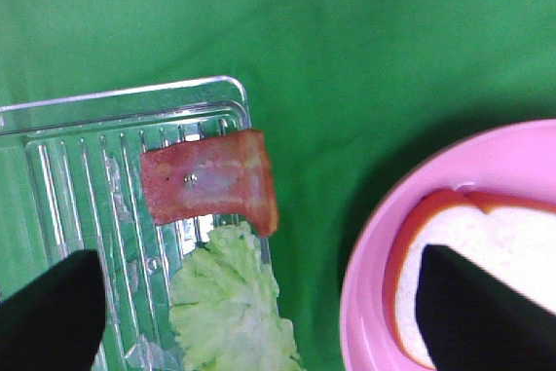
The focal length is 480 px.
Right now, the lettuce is 0.158 meters from the gripper tips.
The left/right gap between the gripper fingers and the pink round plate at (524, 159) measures 0.140 meters to the right.
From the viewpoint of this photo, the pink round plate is 0.252 meters away.
